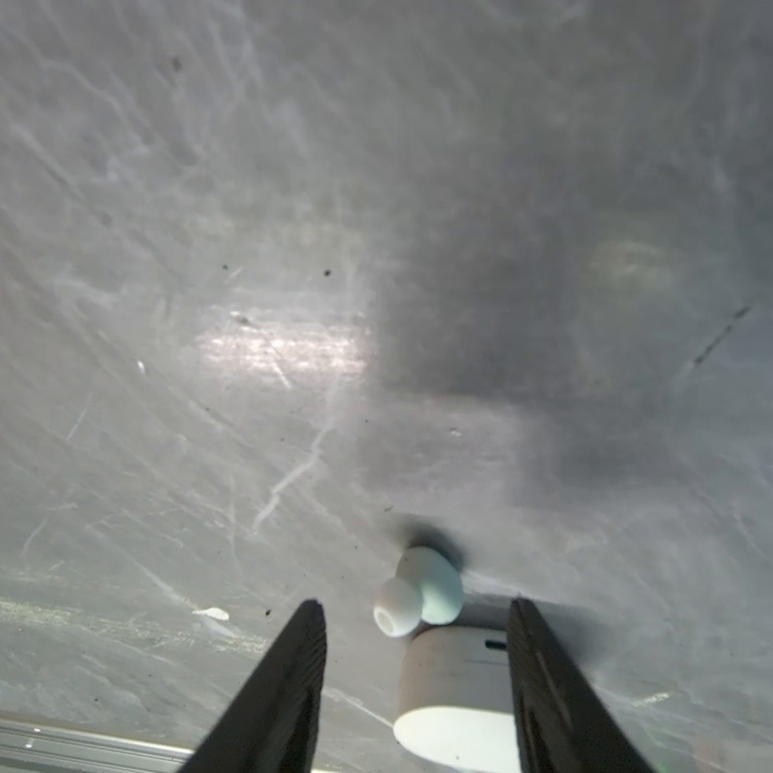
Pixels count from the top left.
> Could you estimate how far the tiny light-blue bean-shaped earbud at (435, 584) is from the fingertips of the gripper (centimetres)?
2.3 centimeters
